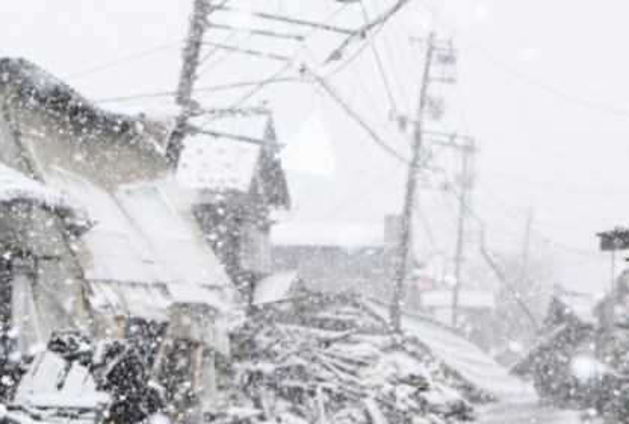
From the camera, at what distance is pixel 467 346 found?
5657 cm

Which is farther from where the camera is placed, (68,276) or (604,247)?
(68,276)

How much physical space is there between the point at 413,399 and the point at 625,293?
36566 millimetres

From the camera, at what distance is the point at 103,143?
24350 mm

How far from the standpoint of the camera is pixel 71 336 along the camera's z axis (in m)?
17.0

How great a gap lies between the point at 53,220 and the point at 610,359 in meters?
28.3

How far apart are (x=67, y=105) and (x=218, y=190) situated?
55.2ft

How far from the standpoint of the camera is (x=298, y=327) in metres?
36.8

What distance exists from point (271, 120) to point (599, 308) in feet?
109

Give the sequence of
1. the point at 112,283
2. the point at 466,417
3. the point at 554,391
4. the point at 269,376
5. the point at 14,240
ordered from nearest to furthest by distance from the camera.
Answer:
the point at 14,240 → the point at 112,283 → the point at 269,376 → the point at 466,417 → the point at 554,391

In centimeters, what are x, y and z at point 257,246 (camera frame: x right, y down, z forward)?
(-218, 132, 4218)

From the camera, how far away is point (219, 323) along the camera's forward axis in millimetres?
27010

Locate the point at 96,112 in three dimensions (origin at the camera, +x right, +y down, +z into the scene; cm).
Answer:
(-454, -204, 2290)

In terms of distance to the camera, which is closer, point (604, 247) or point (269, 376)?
point (604, 247)

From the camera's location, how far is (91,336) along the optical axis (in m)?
18.3

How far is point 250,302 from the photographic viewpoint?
40520 mm

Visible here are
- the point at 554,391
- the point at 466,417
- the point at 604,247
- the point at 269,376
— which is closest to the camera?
the point at 604,247

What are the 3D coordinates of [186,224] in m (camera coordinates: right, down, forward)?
(-3.18, 0.33, 27.26)

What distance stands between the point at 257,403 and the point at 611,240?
1898 centimetres

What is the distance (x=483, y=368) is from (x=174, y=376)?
108ft

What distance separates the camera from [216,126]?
3948 centimetres

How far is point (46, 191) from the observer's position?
16.4 metres

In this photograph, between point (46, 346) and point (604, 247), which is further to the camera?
point (46, 346)
